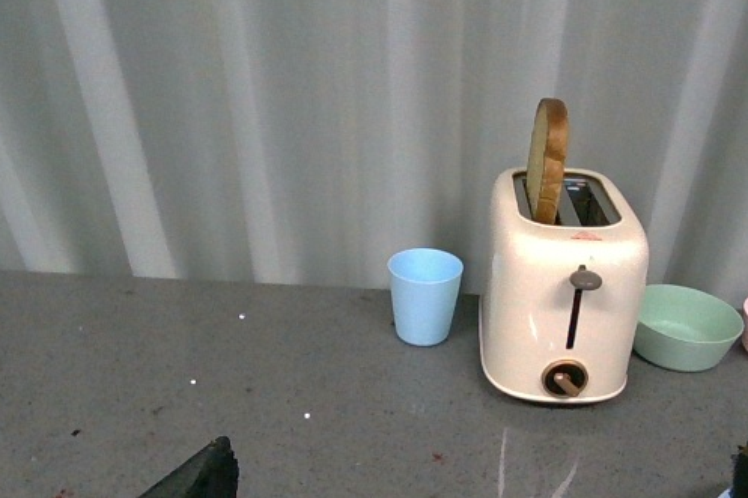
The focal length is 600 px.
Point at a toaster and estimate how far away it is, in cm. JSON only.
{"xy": [560, 298], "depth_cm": 49.1}
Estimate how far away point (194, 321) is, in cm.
67.6
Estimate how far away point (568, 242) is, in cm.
48.1
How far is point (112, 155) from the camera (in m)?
0.663
